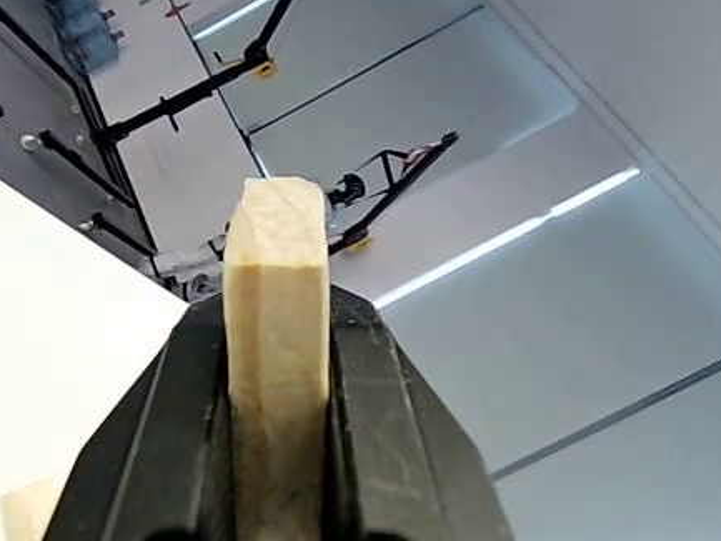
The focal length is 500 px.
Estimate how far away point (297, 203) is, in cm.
7.3
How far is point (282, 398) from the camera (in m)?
0.066
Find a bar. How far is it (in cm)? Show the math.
Position in the image: (270, 257)
Edge pixels: (228, 398), (327, 398)
Size in pixels = 327 - 228 = 99 px
Physical size ~ 1.3 cm
Distance = focal length * physical size / size in pixels = 500 * 1.3 / 99 = 6.6 cm
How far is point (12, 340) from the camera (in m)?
0.398
